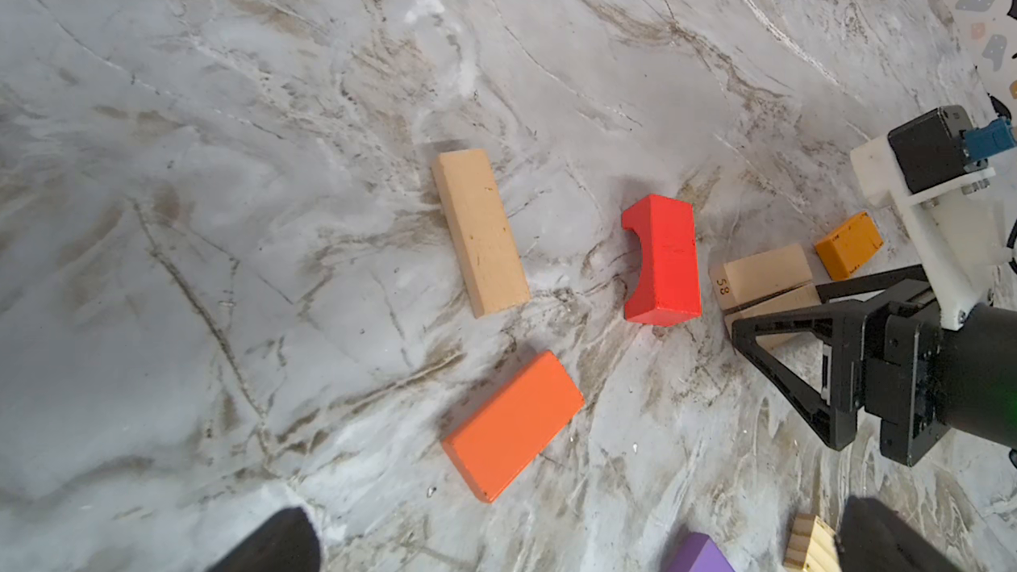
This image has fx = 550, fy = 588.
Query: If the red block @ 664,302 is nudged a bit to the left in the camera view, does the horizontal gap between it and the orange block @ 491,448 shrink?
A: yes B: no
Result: A
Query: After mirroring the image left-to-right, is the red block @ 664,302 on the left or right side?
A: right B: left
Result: B
